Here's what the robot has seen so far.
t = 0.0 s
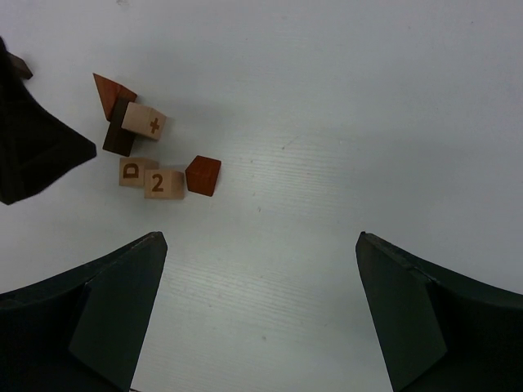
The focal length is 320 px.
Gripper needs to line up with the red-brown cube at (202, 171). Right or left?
Left
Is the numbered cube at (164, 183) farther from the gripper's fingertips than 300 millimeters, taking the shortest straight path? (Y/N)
N
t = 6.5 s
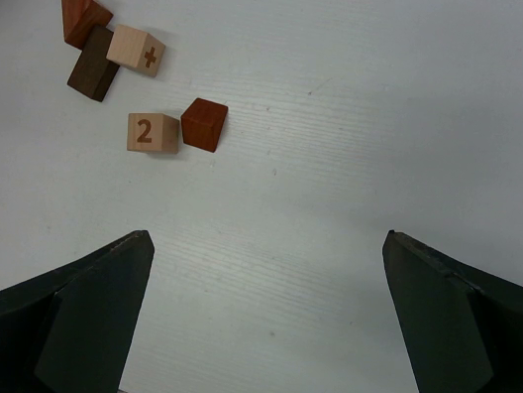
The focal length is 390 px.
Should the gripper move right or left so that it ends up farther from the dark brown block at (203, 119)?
Right
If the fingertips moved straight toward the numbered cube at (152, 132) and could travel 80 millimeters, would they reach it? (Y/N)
N
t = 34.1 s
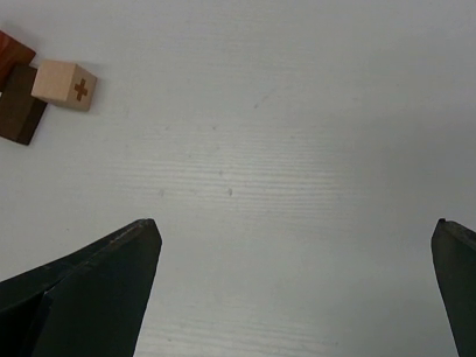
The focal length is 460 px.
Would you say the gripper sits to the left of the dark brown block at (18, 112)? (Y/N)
N
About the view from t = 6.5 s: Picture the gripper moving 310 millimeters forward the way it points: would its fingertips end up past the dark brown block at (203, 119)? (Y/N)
Y
